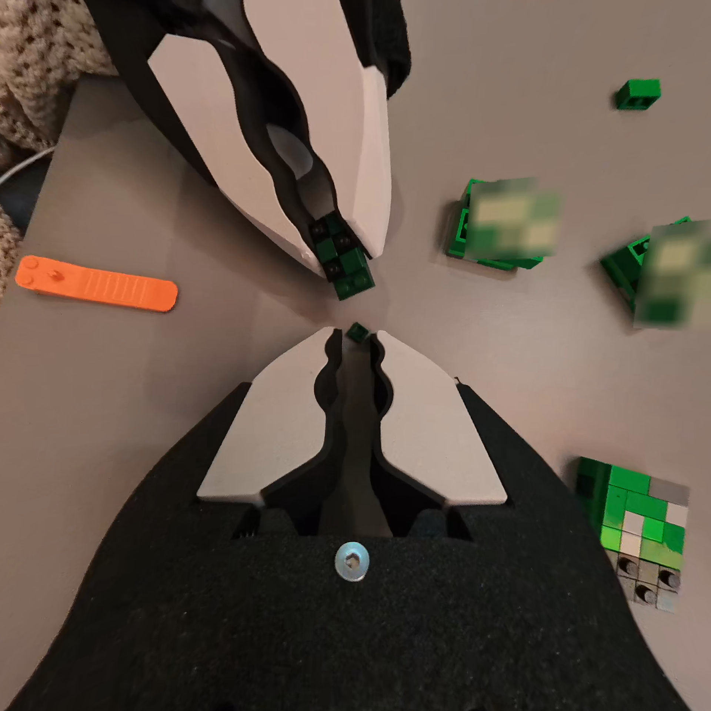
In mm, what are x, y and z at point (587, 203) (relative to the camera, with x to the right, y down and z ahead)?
(121, -79, 156)

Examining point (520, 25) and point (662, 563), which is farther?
point (520, 25)

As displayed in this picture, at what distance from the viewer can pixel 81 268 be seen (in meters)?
0.15

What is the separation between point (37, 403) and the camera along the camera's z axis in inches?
5.67

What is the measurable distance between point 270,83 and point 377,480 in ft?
0.49

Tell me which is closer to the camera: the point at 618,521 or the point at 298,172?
the point at 618,521

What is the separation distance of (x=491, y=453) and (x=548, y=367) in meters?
0.10

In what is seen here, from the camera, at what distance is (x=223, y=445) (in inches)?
2.90

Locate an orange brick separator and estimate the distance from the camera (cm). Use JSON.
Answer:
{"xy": [96, 283], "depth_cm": 14.6}

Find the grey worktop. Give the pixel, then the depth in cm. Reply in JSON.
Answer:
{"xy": [232, 365], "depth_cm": 14.6}

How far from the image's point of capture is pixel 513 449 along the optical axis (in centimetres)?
7.4

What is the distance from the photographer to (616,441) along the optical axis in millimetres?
140

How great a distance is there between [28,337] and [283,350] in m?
0.13

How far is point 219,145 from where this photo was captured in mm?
108

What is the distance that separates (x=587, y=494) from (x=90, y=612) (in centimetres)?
16.6

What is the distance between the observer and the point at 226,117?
0.10 m

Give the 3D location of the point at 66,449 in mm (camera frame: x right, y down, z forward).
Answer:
(-137, 44, 141)

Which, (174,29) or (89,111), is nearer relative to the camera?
(174,29)

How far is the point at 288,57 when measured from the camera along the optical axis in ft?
0.29
